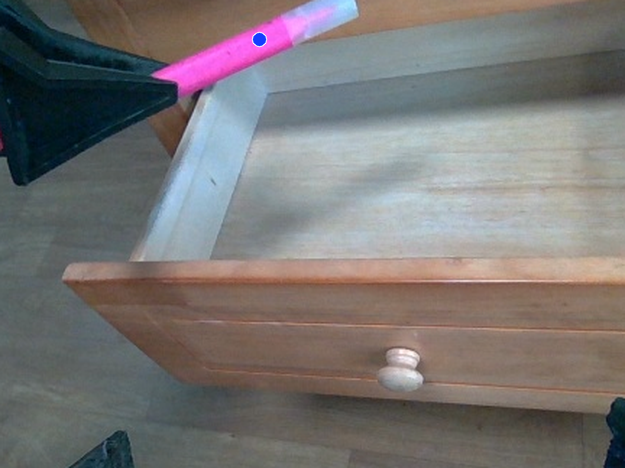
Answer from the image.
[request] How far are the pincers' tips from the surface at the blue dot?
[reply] 0.233m
